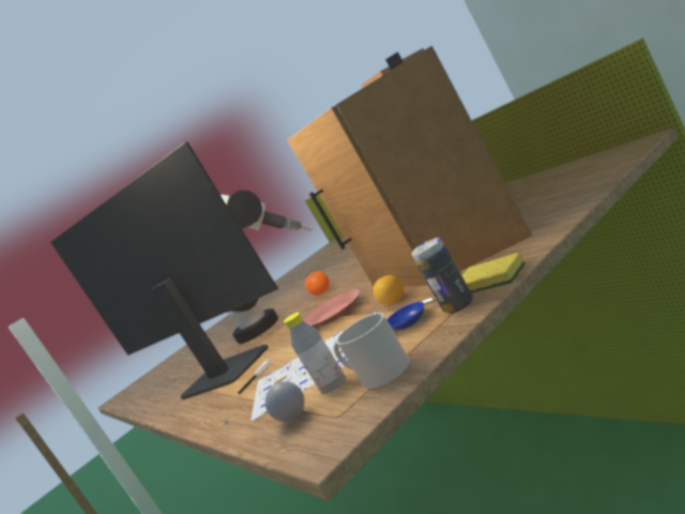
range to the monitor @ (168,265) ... 1.43 m
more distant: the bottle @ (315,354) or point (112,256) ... point (112,256)
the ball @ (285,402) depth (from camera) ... 0.95 m
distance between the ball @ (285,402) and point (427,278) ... 0.32 m
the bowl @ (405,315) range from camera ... 1.14 m
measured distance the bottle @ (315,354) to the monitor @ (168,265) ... 0.59 m
